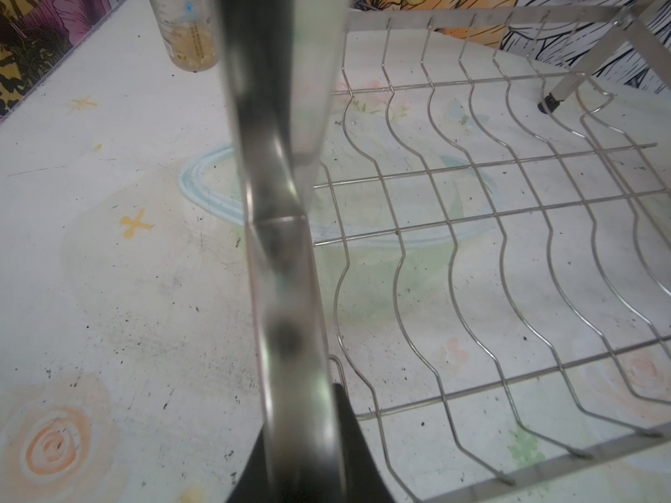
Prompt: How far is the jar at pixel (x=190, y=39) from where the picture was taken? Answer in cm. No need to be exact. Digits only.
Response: 25

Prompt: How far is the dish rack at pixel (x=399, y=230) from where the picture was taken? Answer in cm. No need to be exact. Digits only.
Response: 23

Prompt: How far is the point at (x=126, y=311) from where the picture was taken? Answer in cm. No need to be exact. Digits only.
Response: 18

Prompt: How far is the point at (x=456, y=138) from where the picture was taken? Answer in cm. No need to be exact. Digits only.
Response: 27

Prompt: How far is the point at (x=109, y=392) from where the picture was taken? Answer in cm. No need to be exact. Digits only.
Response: 16

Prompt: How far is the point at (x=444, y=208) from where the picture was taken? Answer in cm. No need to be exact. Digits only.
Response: 24

